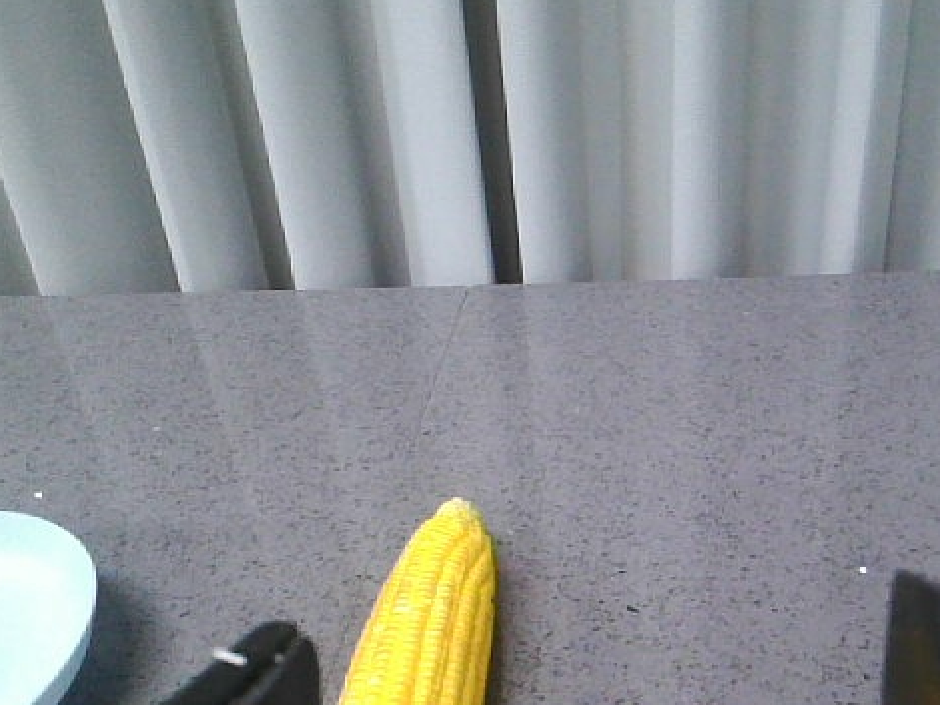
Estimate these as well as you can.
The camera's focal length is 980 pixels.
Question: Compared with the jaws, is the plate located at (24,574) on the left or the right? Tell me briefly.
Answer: Left, no doubt.

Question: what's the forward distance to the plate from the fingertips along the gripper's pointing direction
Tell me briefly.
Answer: 293 millimetres more.

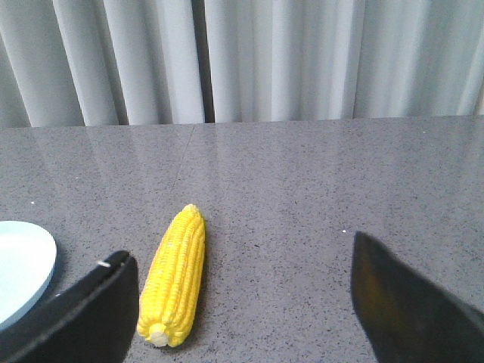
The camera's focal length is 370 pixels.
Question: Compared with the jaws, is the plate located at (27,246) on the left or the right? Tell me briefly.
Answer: Left, no doubt.

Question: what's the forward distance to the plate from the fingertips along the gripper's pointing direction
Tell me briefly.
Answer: 281 millimetres more.

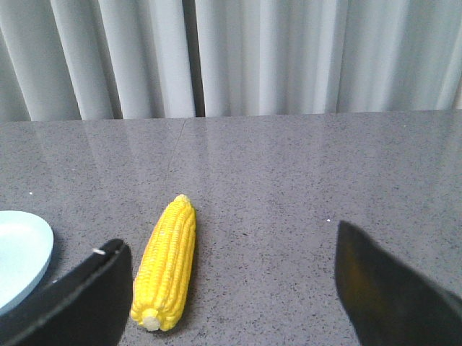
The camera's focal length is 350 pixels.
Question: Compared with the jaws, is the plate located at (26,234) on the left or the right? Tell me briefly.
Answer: Left, no doubt.

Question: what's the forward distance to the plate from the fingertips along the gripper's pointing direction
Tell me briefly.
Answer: 280 millimetres more.

